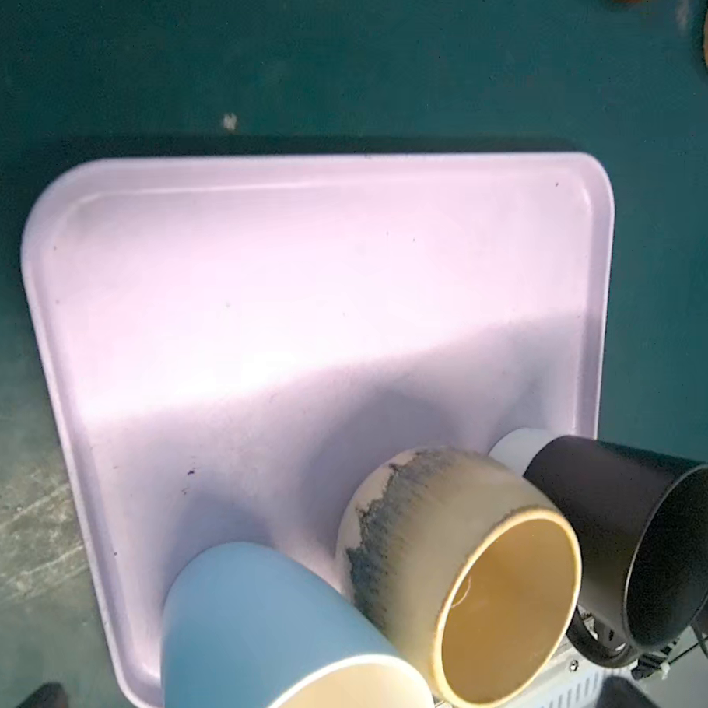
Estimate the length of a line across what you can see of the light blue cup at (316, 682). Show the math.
Real span ≈ 9.1 cm
Edge pixels: (162, 682), (424, 682)
Span in the image = 424 - 162 = 262 px
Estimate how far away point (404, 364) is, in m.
0.270
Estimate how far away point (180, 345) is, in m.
0.212
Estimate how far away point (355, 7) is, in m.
0.218
